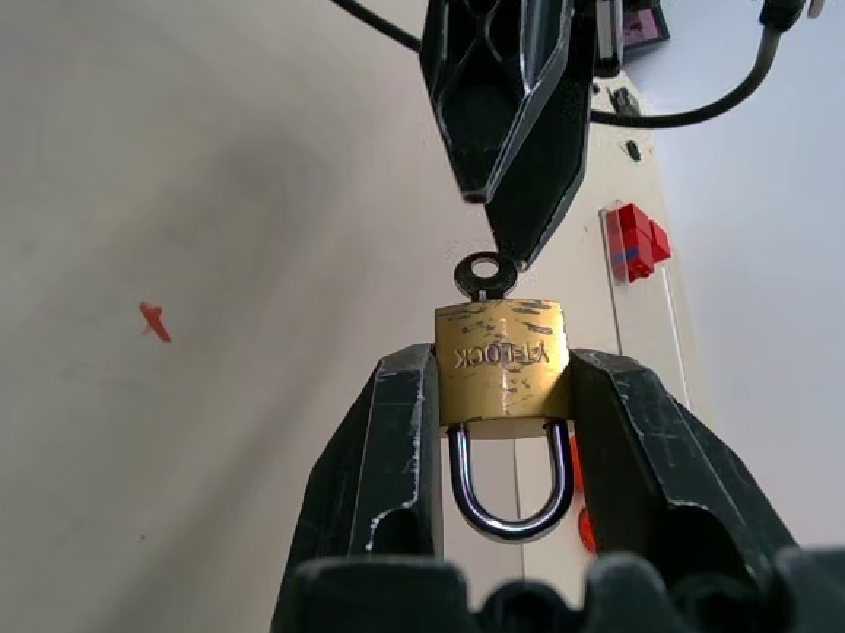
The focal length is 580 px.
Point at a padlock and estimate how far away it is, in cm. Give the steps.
Location: (501, 347)
Endpoints: (496, 255), (512, 541)
Size in pixels = √((512 − 496)² + (541 − 255)²) = 286 px
Actual size ≈ 5.3 cm
Distance from the camera = focal length × actual size ÷ size in pixels = 580 × 5.3 ÷ 286 = 10.7 cm
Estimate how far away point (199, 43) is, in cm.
25.1
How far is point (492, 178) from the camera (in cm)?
10.6
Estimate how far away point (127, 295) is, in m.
0.20
